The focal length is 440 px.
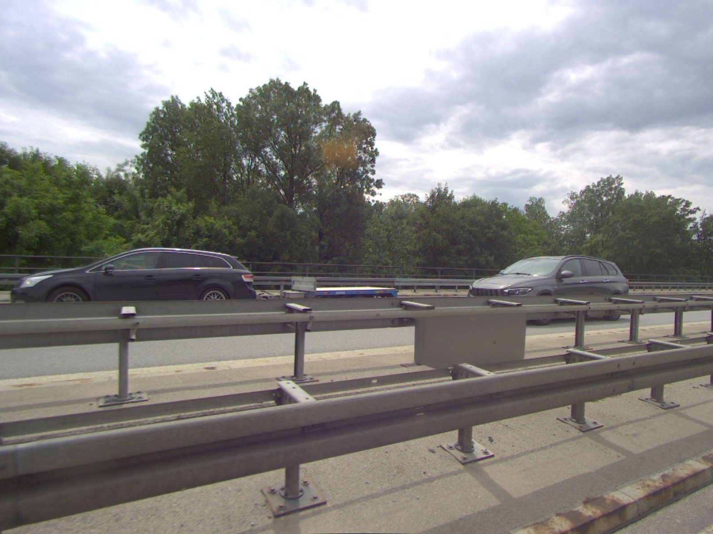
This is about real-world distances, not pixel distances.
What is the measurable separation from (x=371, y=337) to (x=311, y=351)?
1.51m

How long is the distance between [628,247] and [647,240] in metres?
2.52

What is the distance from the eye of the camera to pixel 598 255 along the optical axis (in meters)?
56.0

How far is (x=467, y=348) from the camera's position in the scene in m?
5.17

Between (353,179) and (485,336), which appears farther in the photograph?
(353,179)

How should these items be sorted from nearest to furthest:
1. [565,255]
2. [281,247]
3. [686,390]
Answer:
[686,390]
[281,247]
[565,255]

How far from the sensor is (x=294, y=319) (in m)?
3.89

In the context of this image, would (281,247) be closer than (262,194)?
Yes

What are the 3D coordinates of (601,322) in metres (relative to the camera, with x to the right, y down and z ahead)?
(4.80, 1.05, 8.50)

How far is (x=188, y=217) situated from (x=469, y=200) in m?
26.3

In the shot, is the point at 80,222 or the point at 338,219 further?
the point at 338,219

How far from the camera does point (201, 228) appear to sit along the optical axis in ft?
92.8

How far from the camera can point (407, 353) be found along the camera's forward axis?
4.70m

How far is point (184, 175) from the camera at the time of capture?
38.9 meters

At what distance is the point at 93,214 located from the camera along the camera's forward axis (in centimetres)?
2535

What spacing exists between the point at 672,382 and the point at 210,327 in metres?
5.00

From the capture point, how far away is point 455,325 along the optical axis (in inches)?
303

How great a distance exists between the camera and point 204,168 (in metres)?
40.8

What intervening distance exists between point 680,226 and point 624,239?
246 inches

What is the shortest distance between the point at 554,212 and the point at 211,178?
186ft

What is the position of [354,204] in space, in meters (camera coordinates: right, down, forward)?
(-0.18, -5.02, 36.98)

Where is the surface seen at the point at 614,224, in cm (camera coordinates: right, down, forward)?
(3429, -543, 5764)

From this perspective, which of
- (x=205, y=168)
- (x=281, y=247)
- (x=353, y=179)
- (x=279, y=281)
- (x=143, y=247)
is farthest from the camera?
(x=353, y=179)
